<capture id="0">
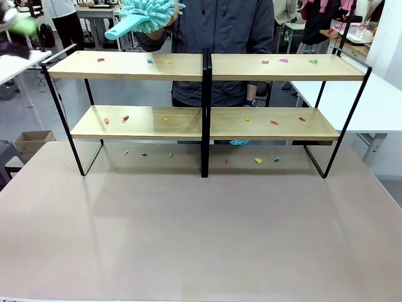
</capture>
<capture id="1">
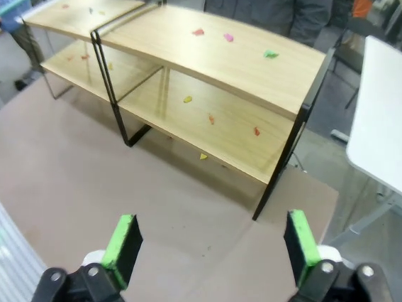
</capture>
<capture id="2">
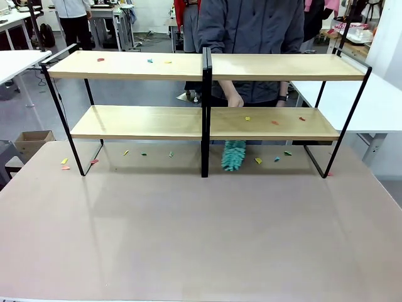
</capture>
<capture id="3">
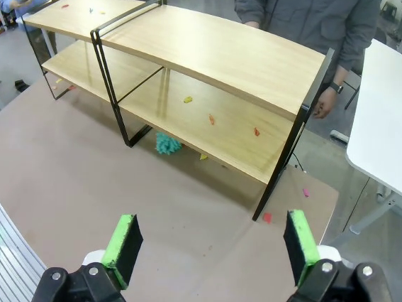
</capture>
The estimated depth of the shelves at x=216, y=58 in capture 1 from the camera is 39.5 cm.
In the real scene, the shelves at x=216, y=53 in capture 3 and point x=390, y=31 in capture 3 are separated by 402.2 cm, point to point.
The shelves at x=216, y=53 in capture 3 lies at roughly 40.6 cm from the camera.
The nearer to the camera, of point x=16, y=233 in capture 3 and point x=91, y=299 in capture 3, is point x=91, y=299 in capture 3.
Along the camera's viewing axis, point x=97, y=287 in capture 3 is 8.2 cm out.
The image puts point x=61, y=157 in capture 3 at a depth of 69.1 cm.
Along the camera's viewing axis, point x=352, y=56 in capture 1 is 160.4 cm out.
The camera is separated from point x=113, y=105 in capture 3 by 58.9 cm.
